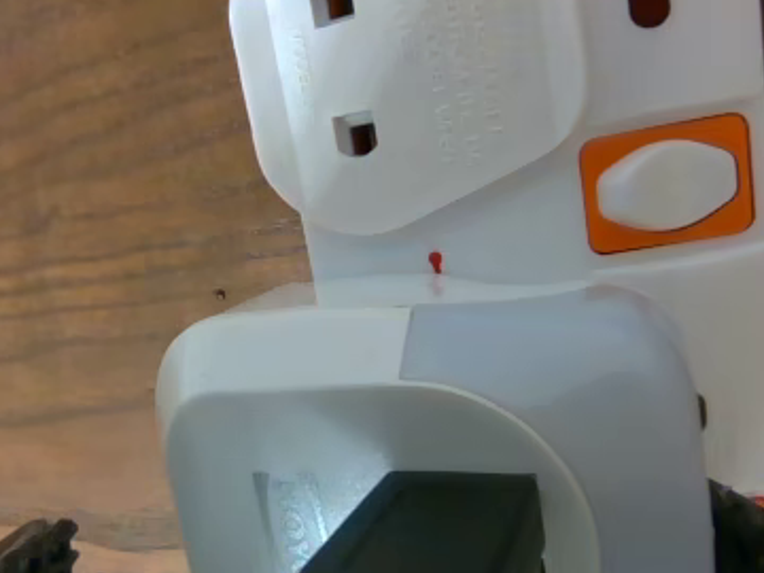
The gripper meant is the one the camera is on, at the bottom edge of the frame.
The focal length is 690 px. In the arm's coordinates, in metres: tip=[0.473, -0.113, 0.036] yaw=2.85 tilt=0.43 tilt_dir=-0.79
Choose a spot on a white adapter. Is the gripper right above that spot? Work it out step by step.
White adapter: at (506, 92)
Going straight down, the gripper lands at: (340, 561)
Gap right in the image ≈ 0.017 m
Gap up in the image ≈ 0.062 m
Image right, in the arm's axes = (cos(yaw), sin(yaw)) = (cos(2.85), sin(2.85)) = (-0.958, 0.287)
Image up, in the arm's axes = (-sin(yaw), cos(yaw)) = (-0.287, -0.958)
Move = gap right × image right + gap up × image up = 0.017 × (-0.958, 0.287) + 0.062 × (-0.287, -0.958) = (-0.034, -0.055) m
New position = tip + move = (0.473, -0.113) + (-0.034, -0.055) = (0.439, -0.168) m
Distance to move = √((-0.034)² + (-0.055)²) = 0.065 m
Lined up (within 0.02 m)? 0.065 ≥ 0.02, so no
